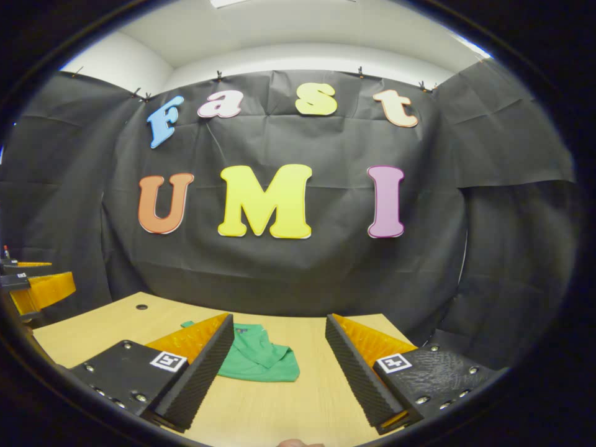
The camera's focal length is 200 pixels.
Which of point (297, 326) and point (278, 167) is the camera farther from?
Point (278, 167).

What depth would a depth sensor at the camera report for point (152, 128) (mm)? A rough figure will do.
Approximately 704mm.

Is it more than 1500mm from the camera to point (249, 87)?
Nope.

